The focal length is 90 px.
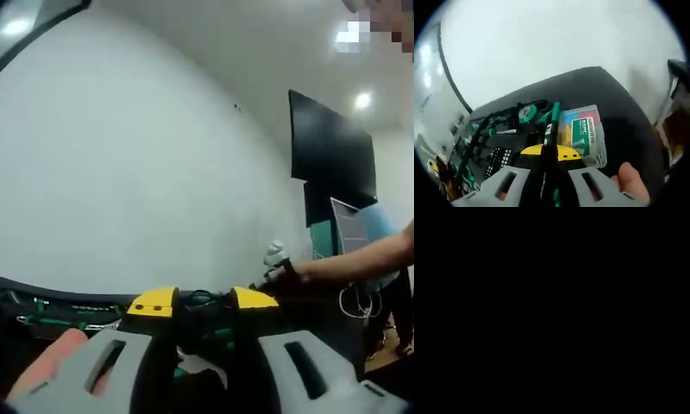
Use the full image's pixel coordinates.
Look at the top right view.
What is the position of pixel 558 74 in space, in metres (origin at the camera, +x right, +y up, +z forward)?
(0.032, 0.131, 0.413)

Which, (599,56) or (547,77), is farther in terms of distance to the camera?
(547,77)

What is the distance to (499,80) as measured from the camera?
1.582 ft

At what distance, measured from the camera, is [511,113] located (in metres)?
0.243

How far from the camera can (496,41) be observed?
329 millimetres

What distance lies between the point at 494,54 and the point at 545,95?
1.287 feet

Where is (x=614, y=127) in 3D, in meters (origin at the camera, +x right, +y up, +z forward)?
(0.097, -0.038, 0.112)

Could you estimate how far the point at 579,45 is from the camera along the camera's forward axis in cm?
31.8

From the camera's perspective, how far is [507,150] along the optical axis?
13.8 centimetres

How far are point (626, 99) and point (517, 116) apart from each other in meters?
0.249

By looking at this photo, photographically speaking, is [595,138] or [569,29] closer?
[595,138]

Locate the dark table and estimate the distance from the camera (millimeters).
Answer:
(616, 107), 139 millimeters

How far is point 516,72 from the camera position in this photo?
1.441ft

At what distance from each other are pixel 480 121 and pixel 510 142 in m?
0.292

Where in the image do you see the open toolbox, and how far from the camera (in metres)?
(496, 129), 0.209 metres

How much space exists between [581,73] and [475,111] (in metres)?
0.898

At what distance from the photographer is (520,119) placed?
0.187m

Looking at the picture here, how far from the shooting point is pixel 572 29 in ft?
0.909

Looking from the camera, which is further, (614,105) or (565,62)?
(565,62)
